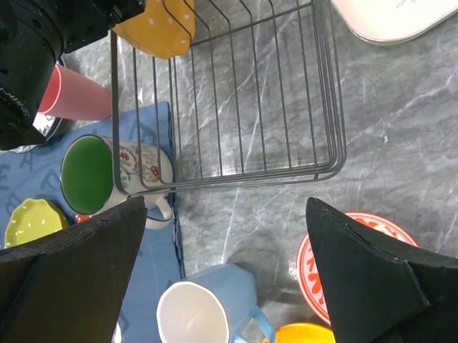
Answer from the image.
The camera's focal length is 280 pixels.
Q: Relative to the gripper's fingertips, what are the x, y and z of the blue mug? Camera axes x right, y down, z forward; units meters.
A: (-0.024, 0.137, 0.164)
